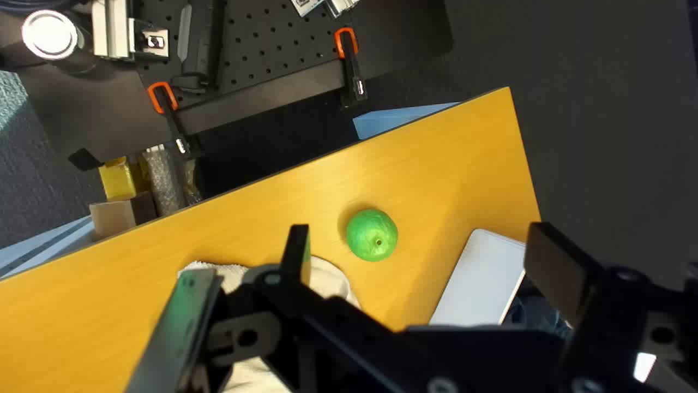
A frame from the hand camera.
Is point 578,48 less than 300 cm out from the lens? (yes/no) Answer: Yes
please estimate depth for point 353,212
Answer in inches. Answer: 25.0
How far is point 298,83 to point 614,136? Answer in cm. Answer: 163.4
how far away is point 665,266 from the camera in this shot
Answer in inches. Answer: 73.4
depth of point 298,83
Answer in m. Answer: 0.586
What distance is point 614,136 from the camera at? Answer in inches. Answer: 66.7
